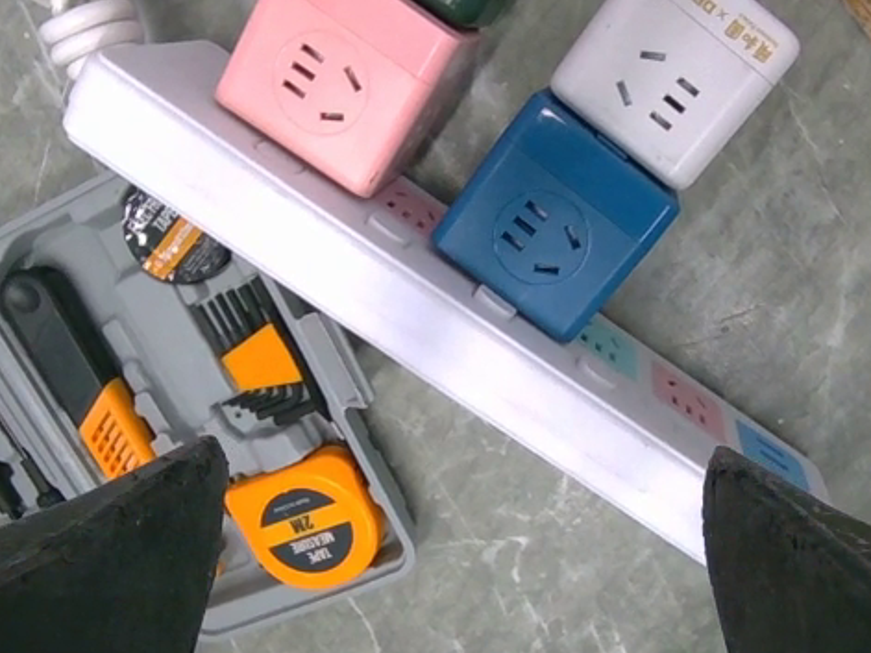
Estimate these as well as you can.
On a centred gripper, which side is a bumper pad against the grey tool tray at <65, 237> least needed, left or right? right
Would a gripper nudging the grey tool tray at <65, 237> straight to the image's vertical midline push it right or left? right
